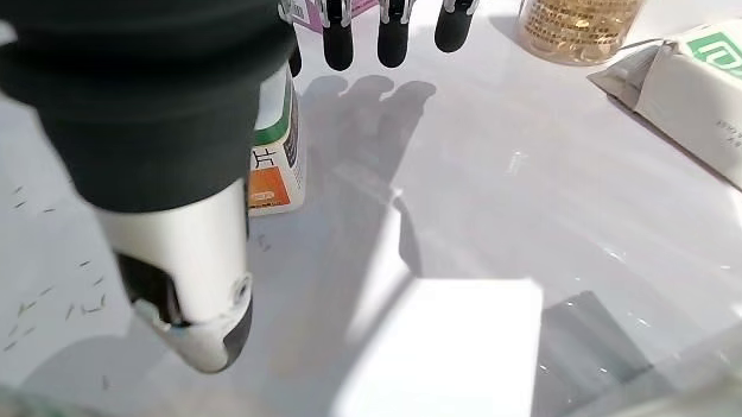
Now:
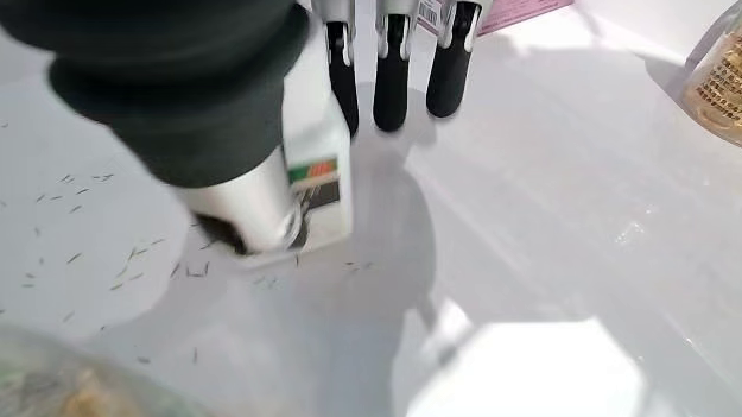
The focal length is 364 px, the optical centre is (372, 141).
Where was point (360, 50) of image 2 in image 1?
hidden
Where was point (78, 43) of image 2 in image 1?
on the gripper
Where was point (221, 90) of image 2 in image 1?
on the gripper
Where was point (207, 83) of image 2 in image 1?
on the gripper
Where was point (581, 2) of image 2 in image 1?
out of view
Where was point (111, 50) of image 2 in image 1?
on the gripper
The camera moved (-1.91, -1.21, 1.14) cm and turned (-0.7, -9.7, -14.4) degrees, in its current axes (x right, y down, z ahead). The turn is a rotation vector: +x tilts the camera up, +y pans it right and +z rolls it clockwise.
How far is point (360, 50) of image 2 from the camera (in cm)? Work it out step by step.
Same point in image 1: hidden, so can't triangulate
Depth by eye ≈ 20.2 cm
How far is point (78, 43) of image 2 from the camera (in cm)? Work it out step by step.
Same point in image 1: it moves with the camera, so can't triangulate
Depth by eye ≈ 3.4 cm
